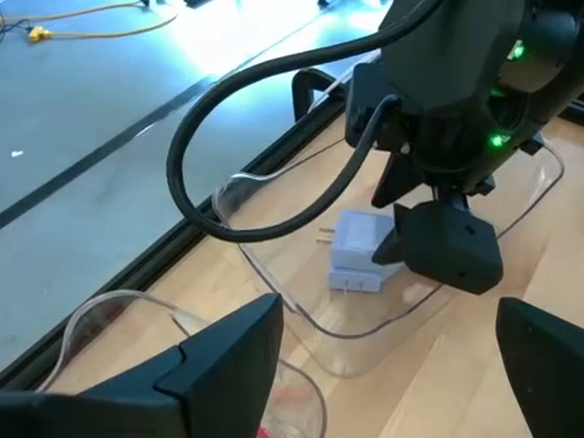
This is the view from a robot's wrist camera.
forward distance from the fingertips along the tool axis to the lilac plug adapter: 234 mm.
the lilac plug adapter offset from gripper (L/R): Left: 4 mm.
